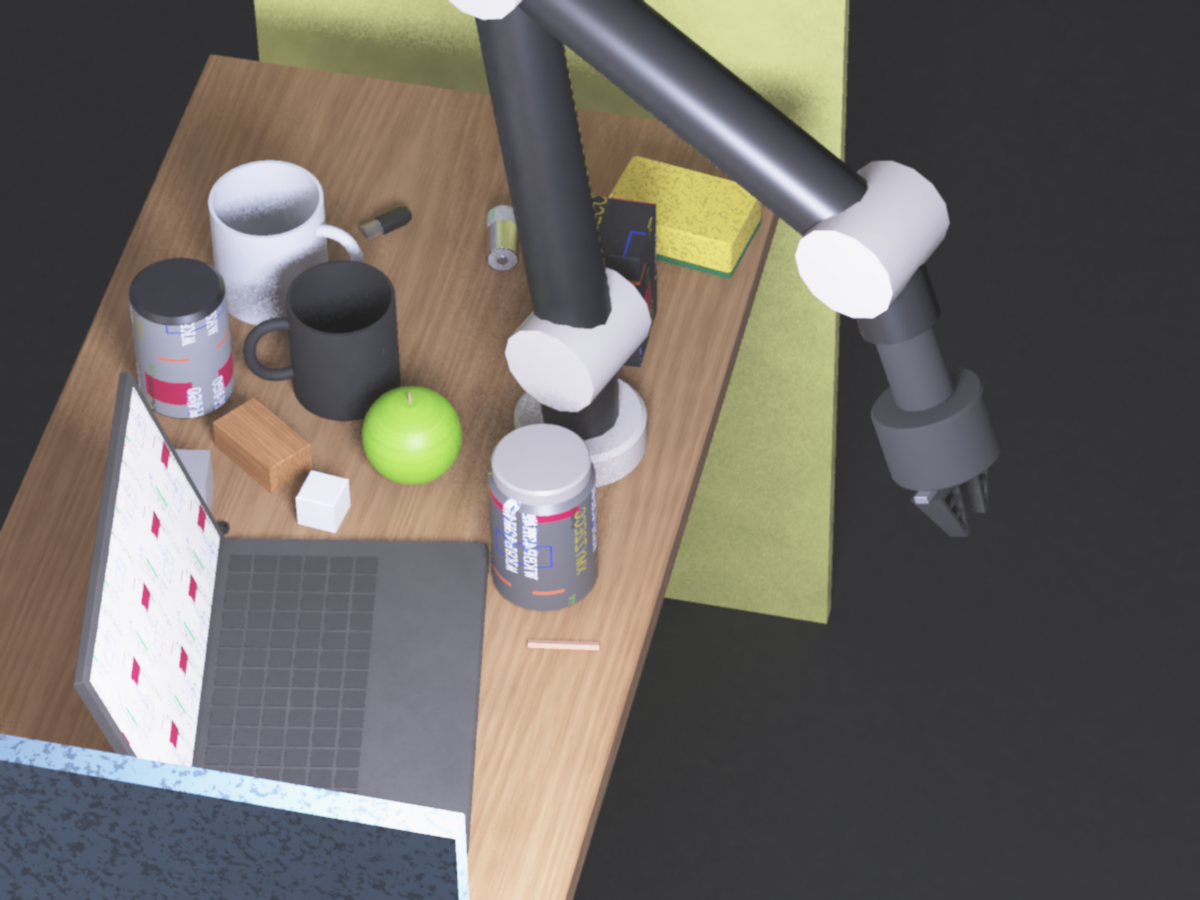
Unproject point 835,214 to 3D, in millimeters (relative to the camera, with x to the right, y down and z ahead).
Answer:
(165, -165, 3365)

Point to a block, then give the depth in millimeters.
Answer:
[262,445], 3666 millimeters

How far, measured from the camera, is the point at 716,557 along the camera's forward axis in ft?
14.946

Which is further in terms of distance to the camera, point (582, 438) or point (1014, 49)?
point (1014, 49)

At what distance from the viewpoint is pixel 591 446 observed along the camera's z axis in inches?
143.70

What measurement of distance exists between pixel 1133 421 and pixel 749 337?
0.590m

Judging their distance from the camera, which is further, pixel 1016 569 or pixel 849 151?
pixel 849 151

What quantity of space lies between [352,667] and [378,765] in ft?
0.316

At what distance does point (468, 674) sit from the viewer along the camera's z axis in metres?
3.521

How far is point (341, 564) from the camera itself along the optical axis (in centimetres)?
359.8

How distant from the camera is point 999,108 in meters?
5.095

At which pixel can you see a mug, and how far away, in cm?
[268,235], 384.4 cm

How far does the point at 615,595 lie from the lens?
3.590m

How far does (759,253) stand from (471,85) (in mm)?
452

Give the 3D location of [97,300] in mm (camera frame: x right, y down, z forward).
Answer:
(-514, -153, 4910)

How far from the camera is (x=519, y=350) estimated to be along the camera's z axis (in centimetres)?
359.6

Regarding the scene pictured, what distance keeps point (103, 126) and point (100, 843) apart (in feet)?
7.228

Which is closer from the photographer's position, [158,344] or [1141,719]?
[158,344]

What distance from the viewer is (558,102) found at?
11.302ft
